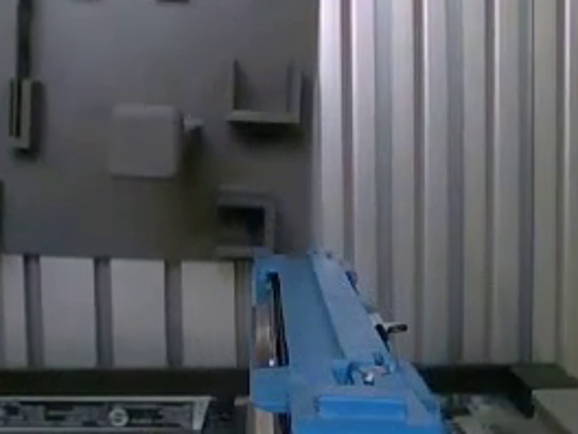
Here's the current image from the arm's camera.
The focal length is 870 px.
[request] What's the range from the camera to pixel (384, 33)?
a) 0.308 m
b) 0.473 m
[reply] b) 0.473 m
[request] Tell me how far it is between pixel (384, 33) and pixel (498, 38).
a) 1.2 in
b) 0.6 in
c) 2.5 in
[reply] c) 2.5 in
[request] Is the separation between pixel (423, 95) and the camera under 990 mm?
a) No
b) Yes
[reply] b) Yes
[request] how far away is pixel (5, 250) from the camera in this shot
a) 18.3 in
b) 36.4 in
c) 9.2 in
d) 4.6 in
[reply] a) 18.3 in
